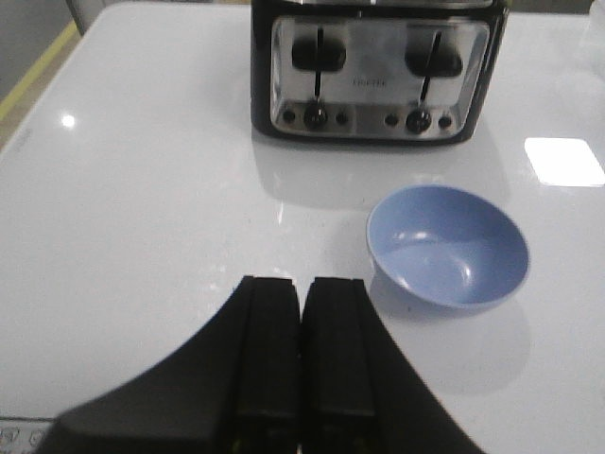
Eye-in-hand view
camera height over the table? 358 millimetres.
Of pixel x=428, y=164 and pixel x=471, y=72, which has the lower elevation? Pixel x=428, y=164.
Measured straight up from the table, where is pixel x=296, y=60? 118 millimetres.
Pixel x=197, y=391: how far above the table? 287 millimetres.
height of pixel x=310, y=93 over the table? 72 millimetres.
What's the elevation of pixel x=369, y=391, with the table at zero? 281 millimetres.
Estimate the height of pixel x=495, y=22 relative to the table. 157 millimetres.
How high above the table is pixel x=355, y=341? 275 millimetres.
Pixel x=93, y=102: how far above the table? 0 millimetres.
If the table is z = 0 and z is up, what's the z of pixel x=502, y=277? 33 millimetres.
